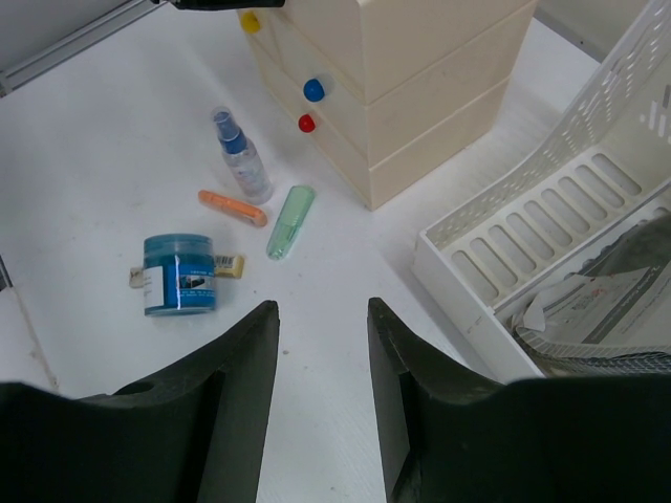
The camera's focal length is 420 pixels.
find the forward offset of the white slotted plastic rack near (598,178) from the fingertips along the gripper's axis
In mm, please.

251 millimetres

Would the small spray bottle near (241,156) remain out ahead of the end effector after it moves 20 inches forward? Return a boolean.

False

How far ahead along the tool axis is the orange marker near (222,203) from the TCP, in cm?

24.6 centimetres

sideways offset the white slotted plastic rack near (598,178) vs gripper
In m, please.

0.277 metres to the right

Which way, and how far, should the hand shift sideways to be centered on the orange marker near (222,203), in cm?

11.6 centimetres to the left

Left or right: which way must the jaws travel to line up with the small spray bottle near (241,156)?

Left

